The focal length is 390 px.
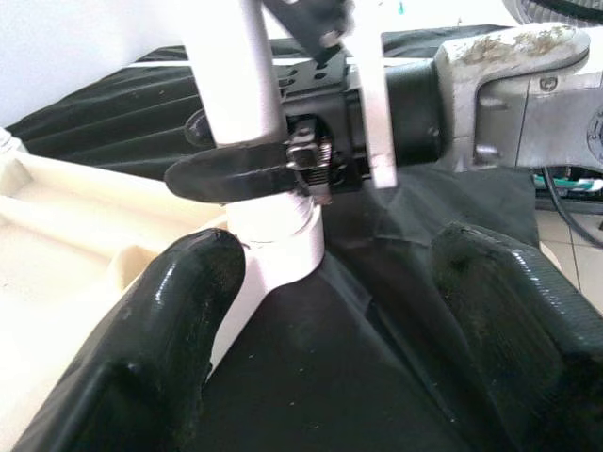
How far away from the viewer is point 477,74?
143 millimetres

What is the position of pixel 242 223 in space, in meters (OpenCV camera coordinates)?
(-0.033, -0.002, 0.212)

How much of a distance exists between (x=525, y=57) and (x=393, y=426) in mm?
163

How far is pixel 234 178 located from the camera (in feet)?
0.57

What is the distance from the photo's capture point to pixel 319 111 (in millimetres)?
165

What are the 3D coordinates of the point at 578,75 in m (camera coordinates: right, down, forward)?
(0.098, -0.054, 0.134)

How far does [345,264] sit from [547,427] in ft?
0.63

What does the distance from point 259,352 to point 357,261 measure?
0.09 m

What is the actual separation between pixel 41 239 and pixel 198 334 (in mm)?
317

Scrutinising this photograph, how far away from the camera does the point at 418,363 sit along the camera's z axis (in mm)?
197

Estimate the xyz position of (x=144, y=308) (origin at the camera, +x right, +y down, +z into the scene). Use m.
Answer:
(-0.027, 0.014, 0.064)

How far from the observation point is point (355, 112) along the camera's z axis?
161mm

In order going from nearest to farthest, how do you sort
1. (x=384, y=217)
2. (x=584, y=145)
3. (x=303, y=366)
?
(x=584, y=145) → (x=303, y=366) → (x=384, y=217)

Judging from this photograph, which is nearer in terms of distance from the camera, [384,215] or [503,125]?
[503,125]

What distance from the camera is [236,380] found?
0.21m

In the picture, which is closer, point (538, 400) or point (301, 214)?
point (538, 400)

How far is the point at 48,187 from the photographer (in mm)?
367

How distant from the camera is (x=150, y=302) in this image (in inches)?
2.57

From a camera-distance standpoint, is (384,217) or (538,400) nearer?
(538,400)

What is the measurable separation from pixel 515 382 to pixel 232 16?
0.525ft

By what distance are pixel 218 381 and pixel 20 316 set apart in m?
0.15

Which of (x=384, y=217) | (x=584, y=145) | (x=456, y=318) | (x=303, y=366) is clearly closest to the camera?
(x=456, y=318)

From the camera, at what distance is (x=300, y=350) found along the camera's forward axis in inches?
8.37
